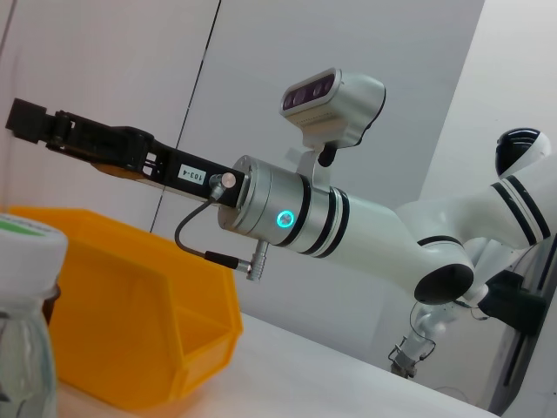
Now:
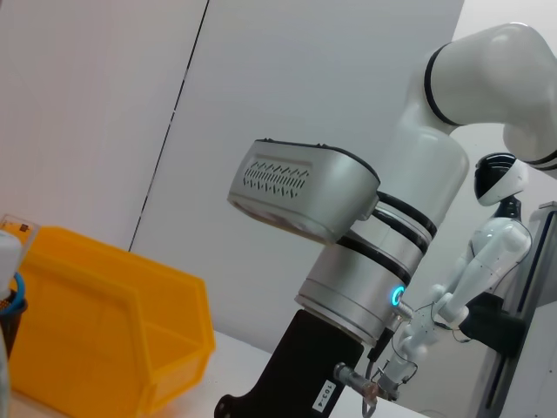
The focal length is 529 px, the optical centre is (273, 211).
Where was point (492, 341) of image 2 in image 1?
[510, 319]
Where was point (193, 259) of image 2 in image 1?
[215, 240]
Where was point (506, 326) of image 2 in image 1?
[526, 303]
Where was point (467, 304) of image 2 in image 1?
[487, 282]
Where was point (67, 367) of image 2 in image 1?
[99, 351]
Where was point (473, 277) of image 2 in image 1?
[493, 255]
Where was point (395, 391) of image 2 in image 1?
[412, 368]
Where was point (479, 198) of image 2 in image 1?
[500, 174]
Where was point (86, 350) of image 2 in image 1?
[118, 335]
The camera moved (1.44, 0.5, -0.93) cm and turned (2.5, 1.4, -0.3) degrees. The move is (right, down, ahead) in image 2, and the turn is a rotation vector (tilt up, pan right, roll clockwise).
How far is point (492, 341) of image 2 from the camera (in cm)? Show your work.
Same point in image 1: (510, 319)
Lens distortion: small
With the camera's turn undone = (510, 319) rotated by (-2.5, -1.4, 0.3) degrees = (496, 343)
Disparity in x = 496 − 492 = 4 px, too small to triangulate
Depth ≈ 184.5 cm
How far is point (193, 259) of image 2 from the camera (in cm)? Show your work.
Same point in image 1: (215, 240)
Lens distortion: small
With the camera's turn undone = (215, 240) rotated by (-2.5, -1.4, 0.3) degrees = (201, 263)
Disparity in x = 201 − 193 = 8 px, too small to triangulate
Depth ≈ 87.3 cm
